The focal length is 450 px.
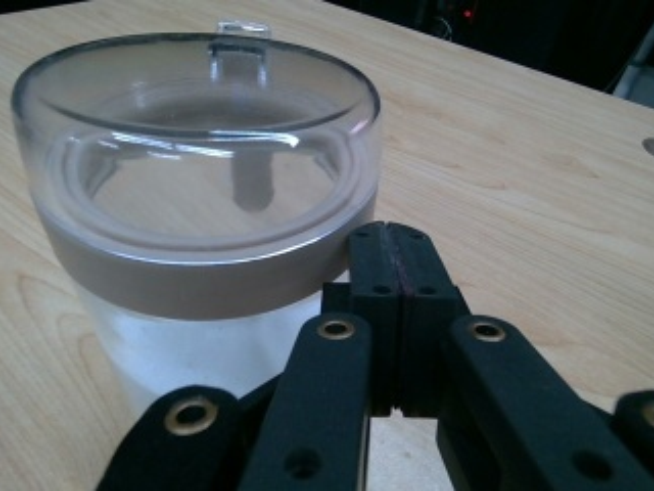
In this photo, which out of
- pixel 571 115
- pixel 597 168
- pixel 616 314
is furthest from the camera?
pixel 571 115

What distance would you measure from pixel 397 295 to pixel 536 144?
29.4 cm

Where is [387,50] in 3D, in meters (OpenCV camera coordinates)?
(0.061, -0.194, 0.439)

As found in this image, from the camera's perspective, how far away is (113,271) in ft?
0.274

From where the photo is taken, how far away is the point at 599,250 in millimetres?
237

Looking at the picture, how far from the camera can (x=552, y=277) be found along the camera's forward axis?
218 millimetres

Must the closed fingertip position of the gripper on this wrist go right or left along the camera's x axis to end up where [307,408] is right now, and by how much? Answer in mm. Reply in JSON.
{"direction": "left", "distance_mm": 17}

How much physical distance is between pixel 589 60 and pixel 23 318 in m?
1.698

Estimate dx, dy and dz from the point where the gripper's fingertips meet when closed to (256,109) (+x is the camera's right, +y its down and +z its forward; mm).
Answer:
(-34, -44, 11)

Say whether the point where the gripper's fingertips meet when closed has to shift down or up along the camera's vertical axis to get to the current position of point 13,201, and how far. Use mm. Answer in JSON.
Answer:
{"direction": "up", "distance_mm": 29}

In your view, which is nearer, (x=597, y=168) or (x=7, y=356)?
(x=7, y=356)

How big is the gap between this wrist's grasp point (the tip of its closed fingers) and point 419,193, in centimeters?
16.1

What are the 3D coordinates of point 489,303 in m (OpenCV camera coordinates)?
(0.075, 0.027, 0.202)

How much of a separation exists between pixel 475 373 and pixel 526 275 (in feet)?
0.572

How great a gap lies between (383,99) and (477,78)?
0.115 metres

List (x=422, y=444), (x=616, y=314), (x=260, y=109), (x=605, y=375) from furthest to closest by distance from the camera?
(x=616, y=314) → (x=605, y=375) → (x=422, y=444) → (x=260, y=109)

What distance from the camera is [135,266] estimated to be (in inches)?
3.22

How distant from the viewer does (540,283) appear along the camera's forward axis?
21.5cm

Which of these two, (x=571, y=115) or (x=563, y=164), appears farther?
(x=571, y=115)

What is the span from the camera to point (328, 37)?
0.450m

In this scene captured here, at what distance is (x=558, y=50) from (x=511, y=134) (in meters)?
1.324

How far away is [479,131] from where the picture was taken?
1.073ft

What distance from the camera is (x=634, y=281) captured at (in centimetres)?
22.1

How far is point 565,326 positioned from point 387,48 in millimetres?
347

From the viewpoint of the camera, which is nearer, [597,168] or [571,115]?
[597,168]

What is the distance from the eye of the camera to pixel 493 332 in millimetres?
72

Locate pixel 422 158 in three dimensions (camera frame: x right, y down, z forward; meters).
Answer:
(0.063, -0.058, 0.292)
